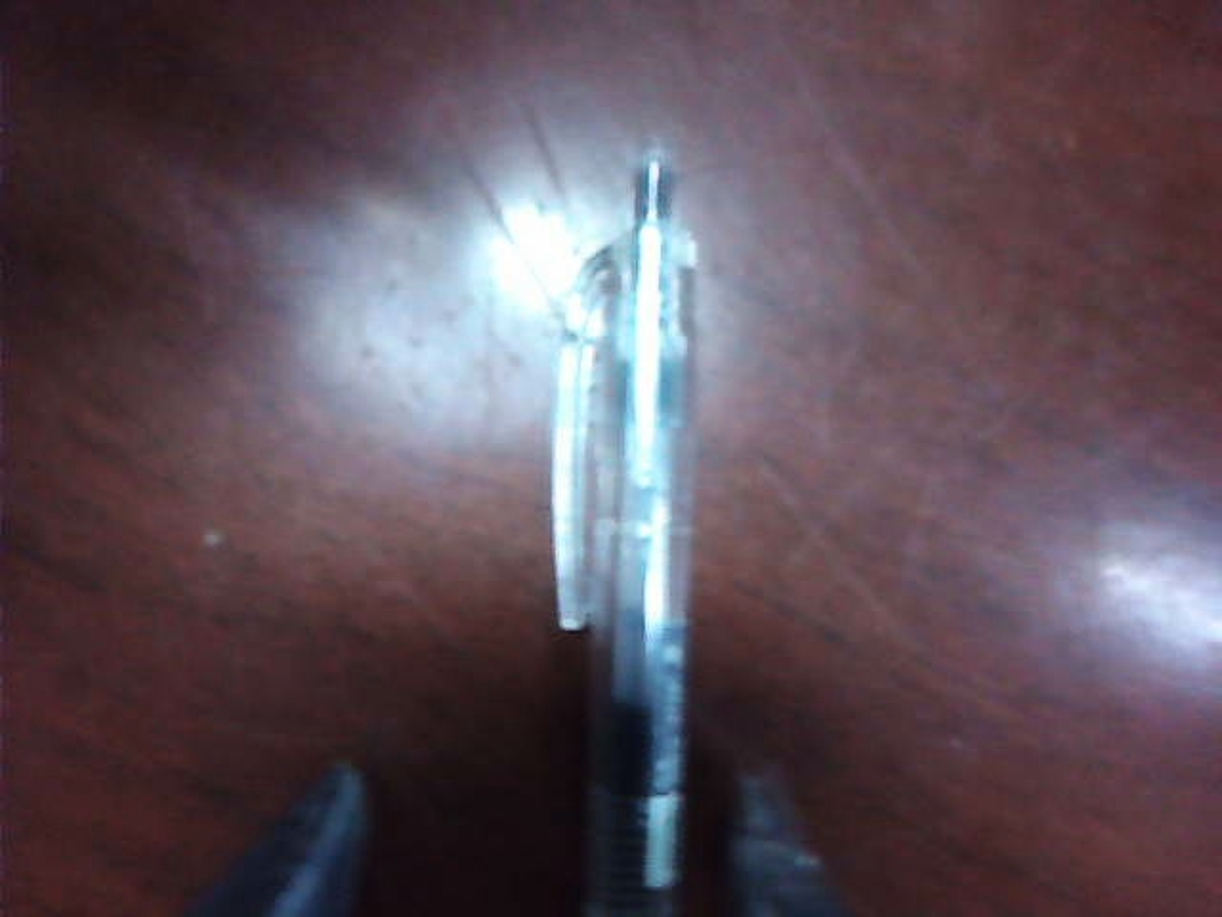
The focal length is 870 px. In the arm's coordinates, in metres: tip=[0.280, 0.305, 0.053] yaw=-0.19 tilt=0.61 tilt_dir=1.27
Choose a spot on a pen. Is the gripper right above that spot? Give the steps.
Pen: pixel (640, 554)
Where the gripper would land: (543, 764)
Error right in the picture ≈ 0.010 m
Error up in the picture ≈ 0.026 m
Picture right, in the arm's axes = (cos(yaw), sin(yaw)) = (cos(-0.19), sin(-0.19)) = (0.982, -0.189)
Picture up, in the arm's axes = (-sin(yaw), cos(yaw)) = (0.189, 0.982)
Move = error right × picture right + error up × picture up = 0.010 × (0.982, -0.189) + 0.026 × (0.189, 0.982) = (0.015, 0.024) m
New position = tip + move = (0.280, 0.305) + (0.015, 0.024) = (0.295, 0.329) m
Distance to move = √(0.015² + 0.024²) = 0.028 m
Lined up (within 0.02 m)? 0.028 ≥ 0.02, so no
